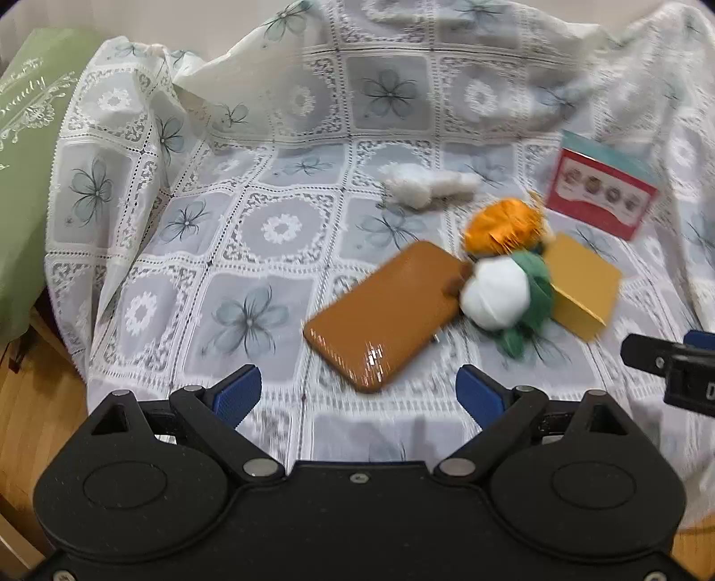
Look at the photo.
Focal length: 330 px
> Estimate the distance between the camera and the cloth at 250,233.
It's roughly 35cm from the lens.
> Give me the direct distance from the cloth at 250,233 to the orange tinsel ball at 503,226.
Best guess: 26cm.
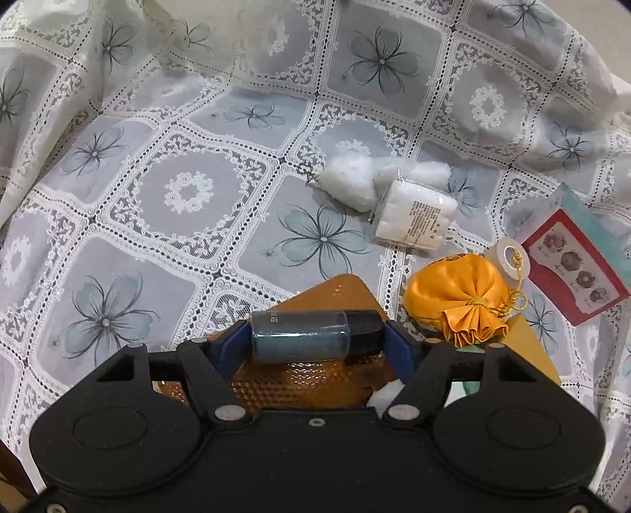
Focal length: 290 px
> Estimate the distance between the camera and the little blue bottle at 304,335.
It's roughly 13cm from the lens.
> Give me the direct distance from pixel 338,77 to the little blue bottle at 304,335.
Best guess: 27cm.
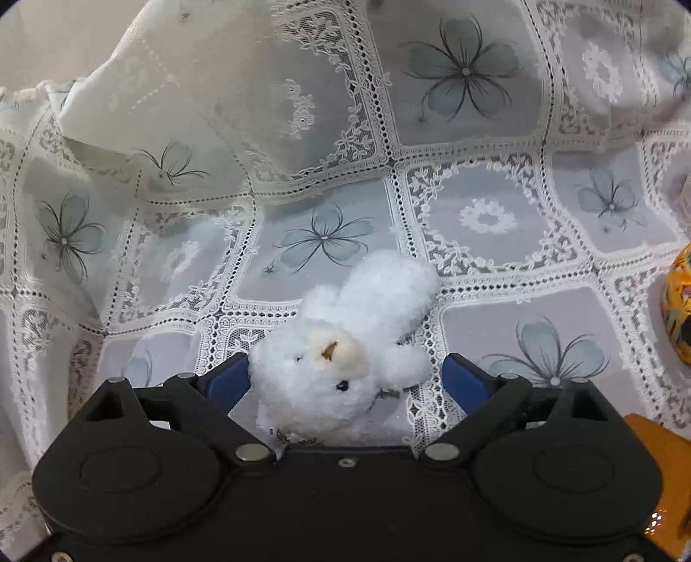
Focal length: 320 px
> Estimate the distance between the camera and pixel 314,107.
It's roughly 19cm from the lens.
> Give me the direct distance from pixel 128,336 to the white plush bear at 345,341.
Best guess: 18cm.
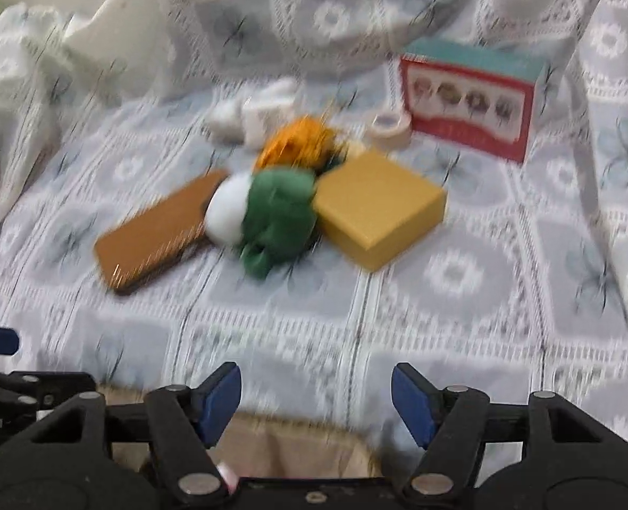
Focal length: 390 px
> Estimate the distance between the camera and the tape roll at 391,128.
It's roughly 38cm from the lens.
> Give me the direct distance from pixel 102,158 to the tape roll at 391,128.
Best guess: 37cm.
